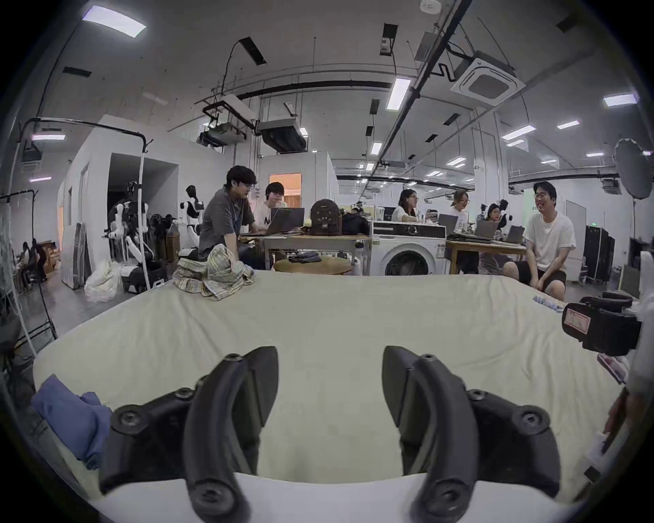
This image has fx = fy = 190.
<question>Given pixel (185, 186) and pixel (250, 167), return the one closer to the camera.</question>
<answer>Pixel (185, 186).</answer>
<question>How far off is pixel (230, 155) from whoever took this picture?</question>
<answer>~16.4 feet.</answer>
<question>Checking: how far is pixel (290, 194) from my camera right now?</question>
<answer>~19.6 feet.</answer>
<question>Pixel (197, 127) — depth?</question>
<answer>~12.7 feet.</answer>
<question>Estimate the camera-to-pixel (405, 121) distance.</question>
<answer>~18.8 feet.</answer>
